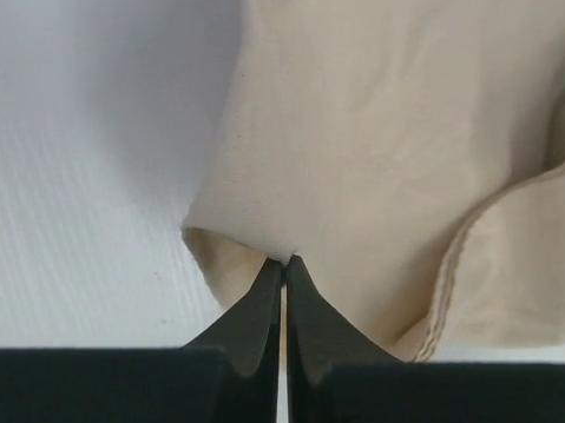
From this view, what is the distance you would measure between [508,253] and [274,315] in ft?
0.79

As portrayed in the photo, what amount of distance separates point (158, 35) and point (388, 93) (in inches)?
5.06

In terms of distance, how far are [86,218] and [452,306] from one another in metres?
0.23

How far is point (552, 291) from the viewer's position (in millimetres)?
286

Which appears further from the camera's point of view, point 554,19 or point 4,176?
point 554,19

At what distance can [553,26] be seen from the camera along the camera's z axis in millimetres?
266

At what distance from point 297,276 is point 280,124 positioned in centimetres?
13.7

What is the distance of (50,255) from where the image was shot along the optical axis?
0.26 meters

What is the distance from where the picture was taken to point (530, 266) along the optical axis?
0.29 m

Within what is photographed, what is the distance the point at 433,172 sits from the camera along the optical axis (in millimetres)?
280

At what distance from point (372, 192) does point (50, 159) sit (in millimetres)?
181

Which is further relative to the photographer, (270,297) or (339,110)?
(339,110)

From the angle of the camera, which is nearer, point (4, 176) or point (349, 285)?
point (4, 176)

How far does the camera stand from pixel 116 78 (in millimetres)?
237

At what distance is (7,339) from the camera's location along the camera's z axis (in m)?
0.27

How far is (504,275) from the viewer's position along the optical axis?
298mm

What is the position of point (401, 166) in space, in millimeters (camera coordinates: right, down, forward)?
(72, -27, 276)

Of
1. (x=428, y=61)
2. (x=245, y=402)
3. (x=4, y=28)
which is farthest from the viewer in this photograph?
(x=428, y=61)

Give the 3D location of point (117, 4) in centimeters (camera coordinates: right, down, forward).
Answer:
(-8.2, -10.3, 22.8)

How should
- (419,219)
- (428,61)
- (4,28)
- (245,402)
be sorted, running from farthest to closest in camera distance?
1. (419,219)
2. (428,61)
3. (4,28)
4. (245,402)

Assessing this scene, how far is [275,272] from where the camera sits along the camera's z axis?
12.8cm

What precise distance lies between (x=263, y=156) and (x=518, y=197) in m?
0.16

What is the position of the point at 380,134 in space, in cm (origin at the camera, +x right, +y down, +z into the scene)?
(5.7, -4.5, 26.7)
